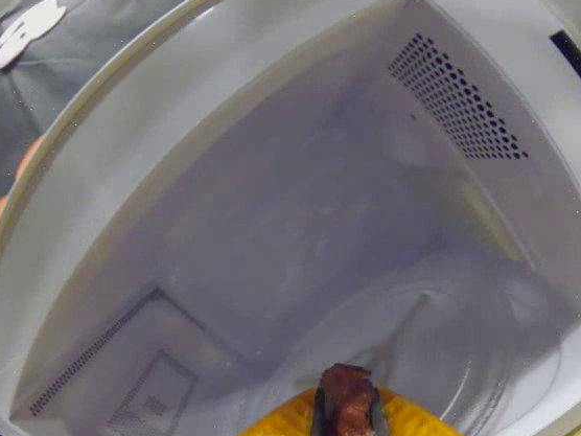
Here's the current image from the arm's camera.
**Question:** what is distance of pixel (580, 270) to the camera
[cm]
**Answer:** 10.1 centimetres

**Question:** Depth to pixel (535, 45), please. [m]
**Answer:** 0.061 metres

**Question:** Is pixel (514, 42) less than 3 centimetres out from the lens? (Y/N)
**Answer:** N

